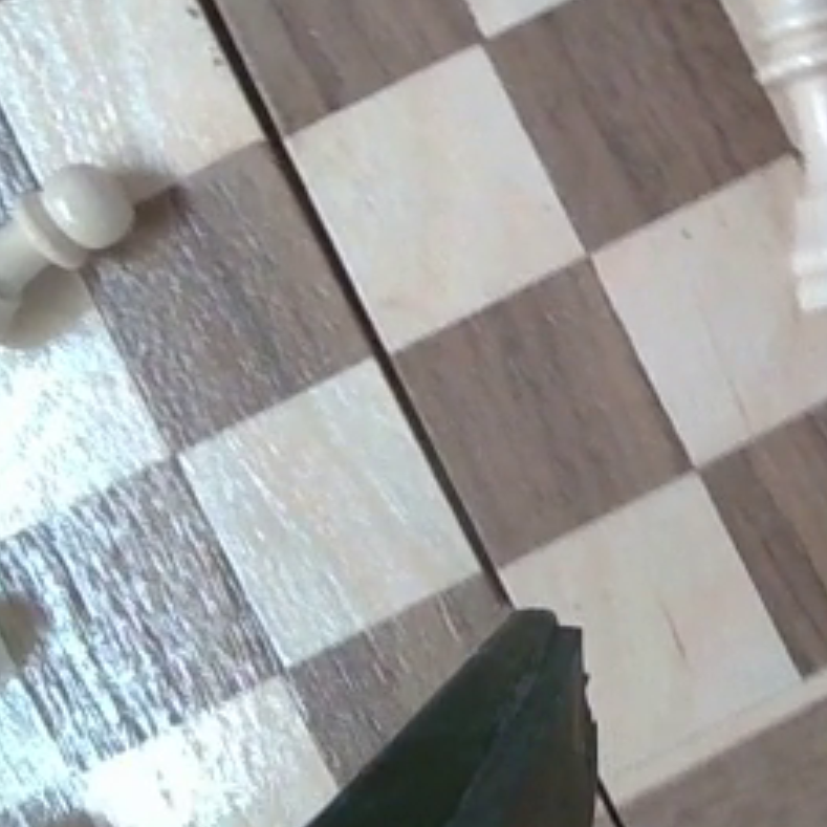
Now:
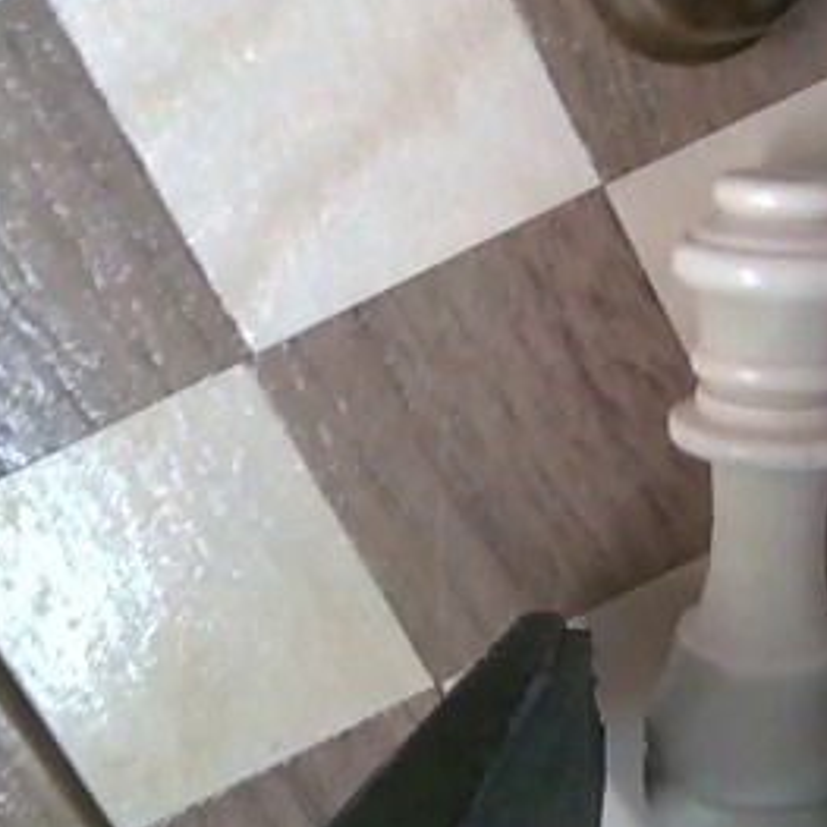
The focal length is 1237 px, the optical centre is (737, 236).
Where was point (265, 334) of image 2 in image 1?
[493, 27]
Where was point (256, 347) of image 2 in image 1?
[487, 34]
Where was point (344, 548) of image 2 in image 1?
[535, 162]
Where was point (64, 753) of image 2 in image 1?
[358, 296]
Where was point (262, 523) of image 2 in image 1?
[486, 145]
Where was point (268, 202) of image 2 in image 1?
out of view
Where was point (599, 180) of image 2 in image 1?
out of view
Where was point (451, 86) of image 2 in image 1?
out of view
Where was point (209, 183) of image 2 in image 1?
out of view
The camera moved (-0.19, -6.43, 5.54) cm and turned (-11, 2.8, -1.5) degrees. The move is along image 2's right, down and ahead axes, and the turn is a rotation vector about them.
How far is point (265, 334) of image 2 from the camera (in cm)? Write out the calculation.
Match in image 1: (493, 27)
Lens distortion: small
Without the rotation = (493, 27) rotated by (11, -2.8, 1.5) degrees = (423, -240)
Shift in y = -240 - 334 = -574 px
Pixels from centre = -240 - 236 = -476 px
Depth = (focal length · move down - pixels from centre · move ahead) / shift = (1237 · (-6.43) - (-476) · 5.54) / (-574) = (-7953.91 - (-2637.04)) / (-574) = -5316.87 / (-574) = 9.3 cm
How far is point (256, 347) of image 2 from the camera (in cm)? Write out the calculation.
Match in image 1: (487, 34)
Lens distortion: small
Without the rotation = (487, 34) rotated by (11, -2.8, 1.5) degrees = (417, -233)
Shift in y = -233 - 347 = -580 px
Pixels from centre = -233 - 236 = -469 px
Depth = (focal length · move down - pixels from centre · move ahead) / shift = (1237 · (-6.43) - (-469) · 5.54) / (-580) = (-7953.91 - (-2598.26)) / (-580) = -5355.65 / (-580) = 9.2 cm
